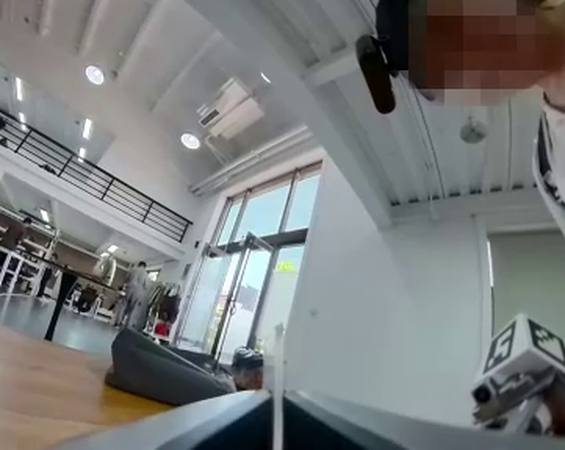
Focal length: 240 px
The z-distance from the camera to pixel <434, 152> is 80.5 inches.
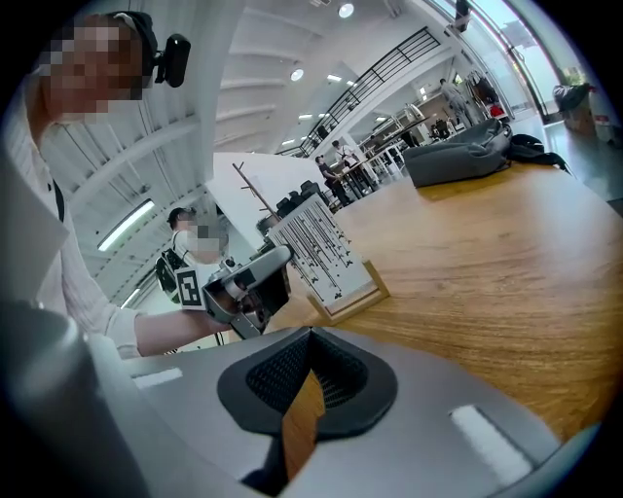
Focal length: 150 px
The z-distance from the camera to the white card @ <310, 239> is 7.5 inches.
